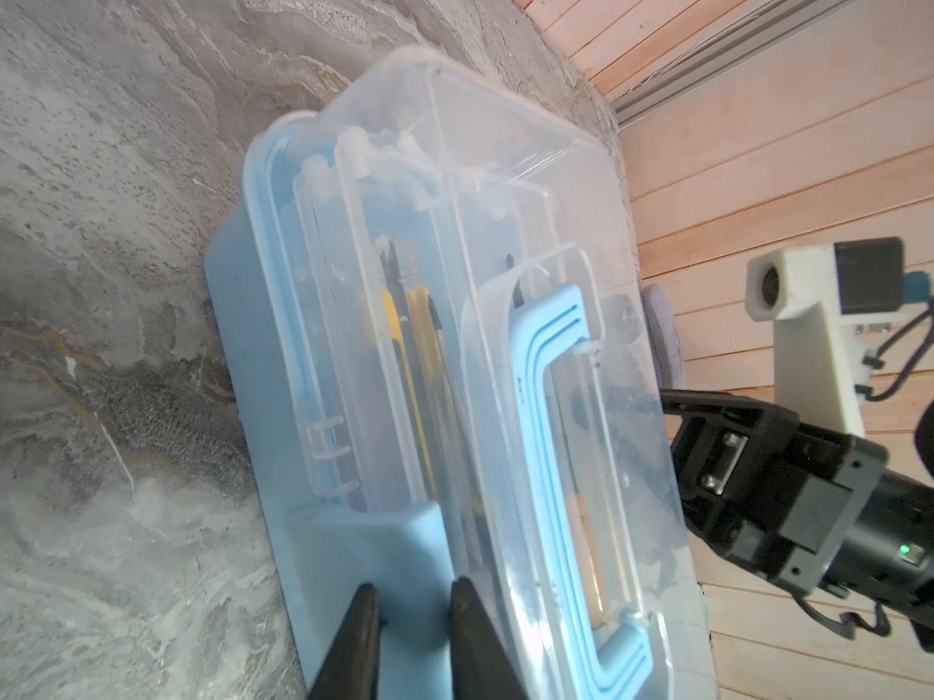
How much should the hand move in the plane at right angles to the fingers to point right at the blue handle, in inches? No need to be exact. Just the number. Positive means left and up. [-2, 2]
Find the distance between the blue handle and the camera. [inches] No need to be exact. Just the number. 5
